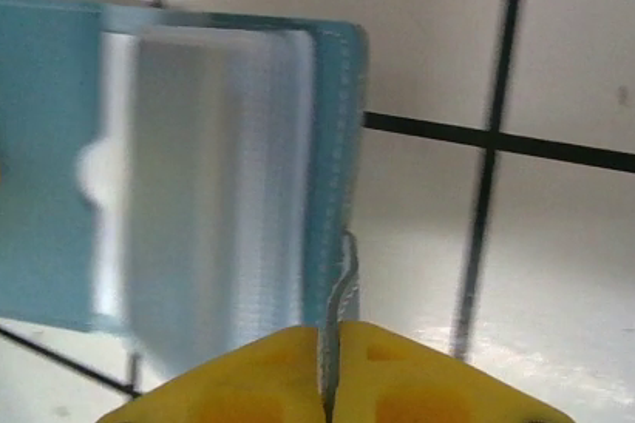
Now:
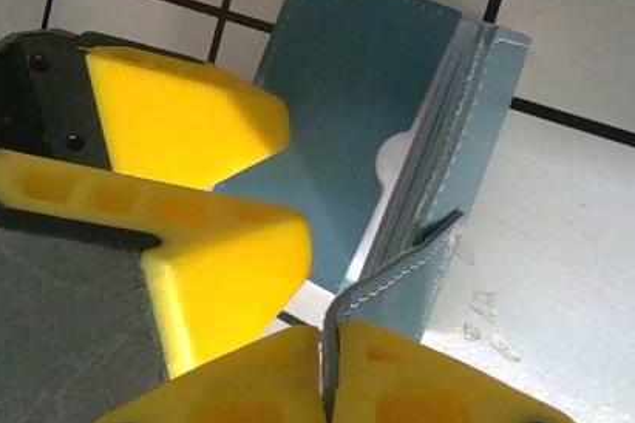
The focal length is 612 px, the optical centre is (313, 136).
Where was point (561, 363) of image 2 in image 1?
hidden
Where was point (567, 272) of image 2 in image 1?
hidden
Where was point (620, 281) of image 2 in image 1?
hidden
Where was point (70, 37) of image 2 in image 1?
out of view
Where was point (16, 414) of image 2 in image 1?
out of view
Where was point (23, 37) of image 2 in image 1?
out of view
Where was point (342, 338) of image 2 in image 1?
on the gripper
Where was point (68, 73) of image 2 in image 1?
out of view
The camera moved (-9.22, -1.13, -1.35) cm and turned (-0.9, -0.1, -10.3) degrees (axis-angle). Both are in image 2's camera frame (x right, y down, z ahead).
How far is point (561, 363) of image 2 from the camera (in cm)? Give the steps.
In image 1: hidden, so can't triangulate
Estimated depth ≈ 18.1 cm
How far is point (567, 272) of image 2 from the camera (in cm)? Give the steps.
In image 1: hidden, so can't triangulate
Estimated depth ≈ 18.0 cm
